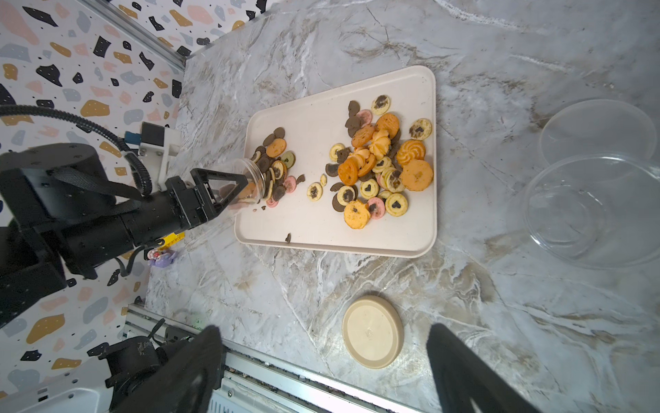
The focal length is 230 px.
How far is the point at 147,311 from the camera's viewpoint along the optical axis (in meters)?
0.60

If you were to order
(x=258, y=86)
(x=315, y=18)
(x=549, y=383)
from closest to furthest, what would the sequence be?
1. (x=549, y=383)
2. (x=315, y=18)
3. (x=258, y=86)

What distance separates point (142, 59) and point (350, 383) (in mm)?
947

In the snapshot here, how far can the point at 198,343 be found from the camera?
8.1cm

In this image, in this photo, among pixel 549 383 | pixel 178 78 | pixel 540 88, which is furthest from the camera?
pixel 178 78

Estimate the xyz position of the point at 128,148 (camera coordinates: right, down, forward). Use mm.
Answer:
(-255, -68, 298)

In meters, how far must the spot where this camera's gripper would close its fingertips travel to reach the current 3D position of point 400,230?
0.26

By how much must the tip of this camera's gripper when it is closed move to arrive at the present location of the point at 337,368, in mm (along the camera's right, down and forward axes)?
(18, 174, 245)

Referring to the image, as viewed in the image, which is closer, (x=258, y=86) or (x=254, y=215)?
(x=254, y=215)

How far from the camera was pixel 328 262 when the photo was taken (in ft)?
1.24

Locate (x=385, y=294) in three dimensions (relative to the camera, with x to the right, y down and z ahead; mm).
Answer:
(85, 117, 326)

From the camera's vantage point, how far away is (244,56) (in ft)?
1.94

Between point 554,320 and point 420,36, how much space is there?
1.296ft

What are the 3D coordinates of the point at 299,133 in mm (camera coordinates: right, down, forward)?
(-50, -131, 453)

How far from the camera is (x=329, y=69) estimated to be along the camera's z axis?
1.467 feet

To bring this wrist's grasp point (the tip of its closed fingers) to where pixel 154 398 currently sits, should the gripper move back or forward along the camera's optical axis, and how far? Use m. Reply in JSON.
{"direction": "back", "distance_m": 0.034}

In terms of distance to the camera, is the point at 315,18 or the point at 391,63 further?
the point at 315,18

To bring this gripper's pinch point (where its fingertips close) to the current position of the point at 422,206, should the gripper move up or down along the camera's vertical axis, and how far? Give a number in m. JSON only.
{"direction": "up", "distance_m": 0.049}

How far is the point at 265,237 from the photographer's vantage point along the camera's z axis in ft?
1.47

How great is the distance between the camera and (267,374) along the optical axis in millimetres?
396

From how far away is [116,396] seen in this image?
0.35 metres

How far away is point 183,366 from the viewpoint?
0.07 meters

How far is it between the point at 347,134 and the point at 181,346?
0.50 meters

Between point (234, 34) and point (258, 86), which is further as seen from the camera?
point (234, 34)

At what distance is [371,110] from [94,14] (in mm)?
788

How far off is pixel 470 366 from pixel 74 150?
0.36 metres

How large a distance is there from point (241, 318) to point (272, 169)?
0.900 feet
